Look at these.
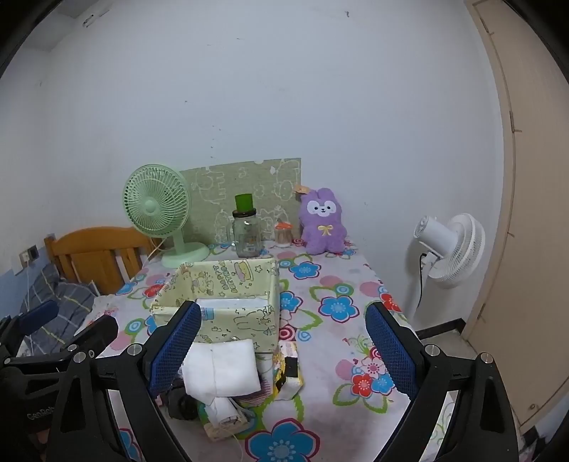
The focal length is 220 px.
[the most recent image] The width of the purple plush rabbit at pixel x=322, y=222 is 12.5 cm.
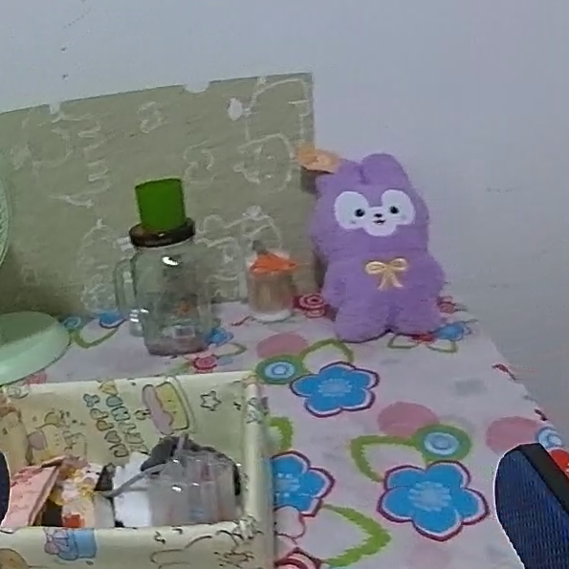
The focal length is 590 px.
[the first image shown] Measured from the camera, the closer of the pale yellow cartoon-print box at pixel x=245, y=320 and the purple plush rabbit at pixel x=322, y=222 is the pale yellow cartoon-print box.
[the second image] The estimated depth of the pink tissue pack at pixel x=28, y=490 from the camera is 35.1 cm.
